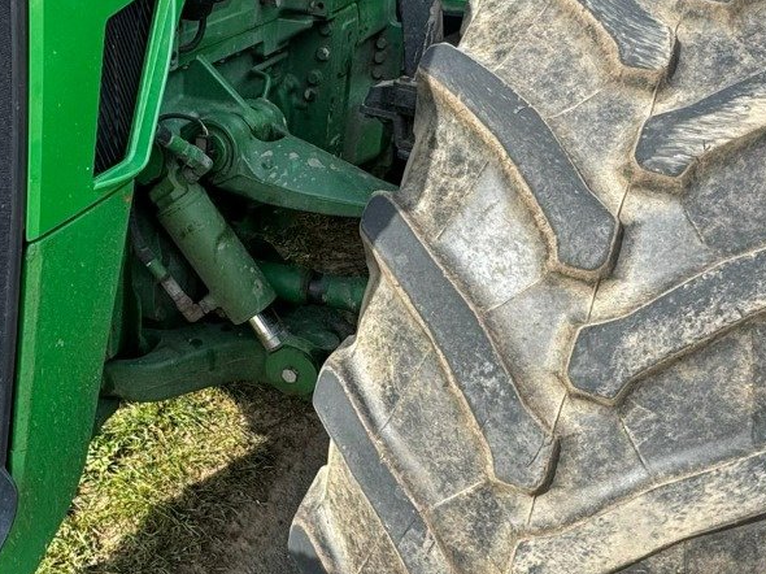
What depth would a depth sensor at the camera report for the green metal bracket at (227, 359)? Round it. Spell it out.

two hundred forty-four centimetres

